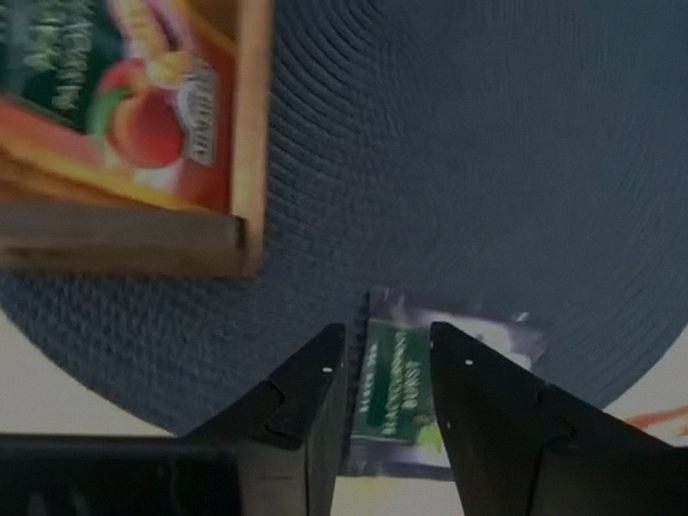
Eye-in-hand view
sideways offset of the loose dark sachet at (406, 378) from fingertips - 0.7 in to the right.
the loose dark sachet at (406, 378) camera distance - 6.7 in.
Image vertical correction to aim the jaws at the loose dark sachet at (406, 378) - Down.
